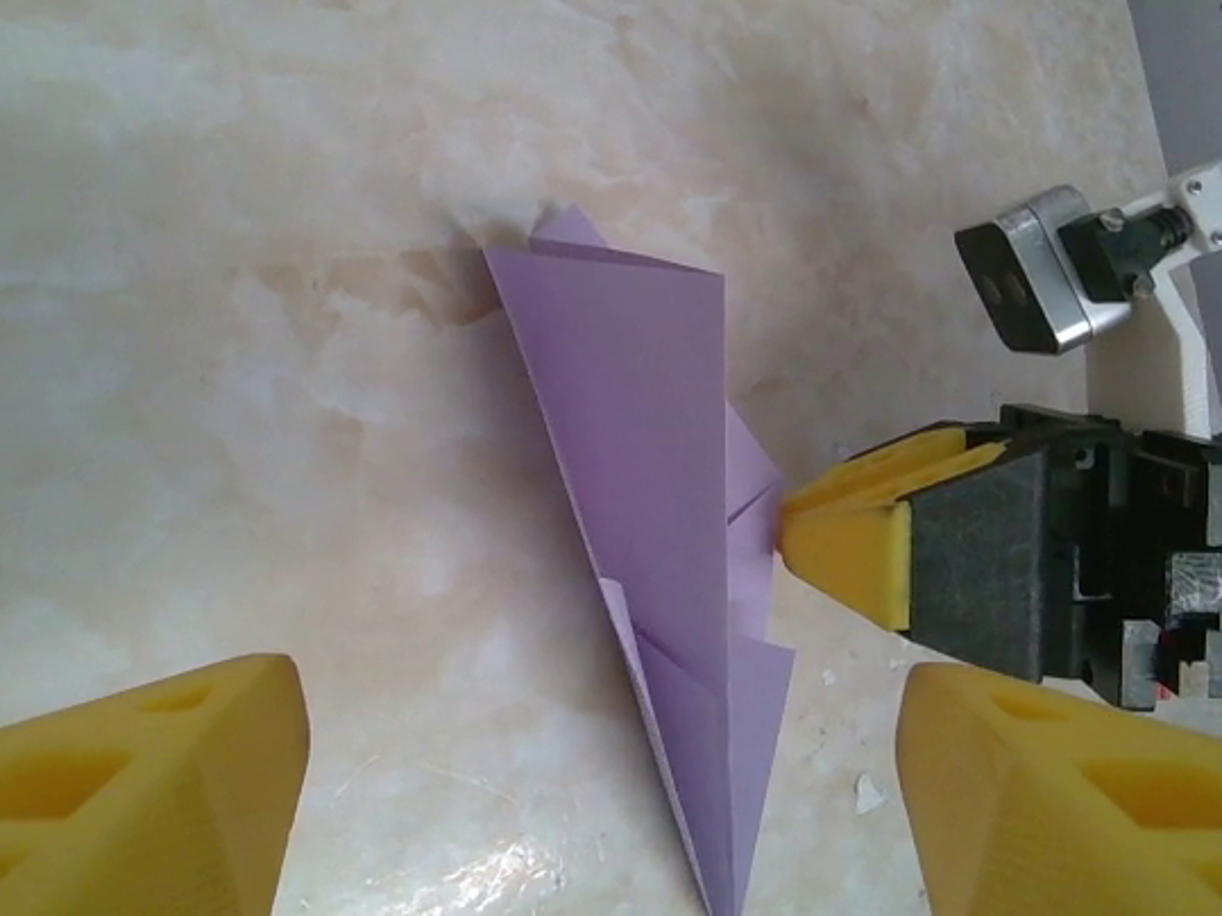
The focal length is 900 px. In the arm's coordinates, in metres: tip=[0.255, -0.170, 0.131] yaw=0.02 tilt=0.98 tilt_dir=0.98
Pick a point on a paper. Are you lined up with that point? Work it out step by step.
Paper: pixel (672, 486)
Going straight down, the gripper lands at: (223, 672)
Error right in the picture ≈ 0.085 m
Error up in the picture ≈ 0.043 m
Picture right, in the arm's axes = (cos(yaw), sin(yaw)) = (cos(0.02), sin(0.02)) = (1.000, 0.020)
Picture up, in the arm's axes = (-sin(yaw), cos(yaw)) = (-0.020, 1.000)
Move = error right * picture right + error up * picture up = 0.085 * (1.000, 0.020) + 0.043 * (-0.020, 1.000) = (0.084, 0.045) m
New position = tip + move = (0.255, -0.170) + (0.084, 0.045) = (0.339, -0.125) m
Length of the move = sqrt(0.084^2 + 0.045^2) = 0.095 m
Lined up (within 0.02 m)? 0.095 >= 0.02, so no
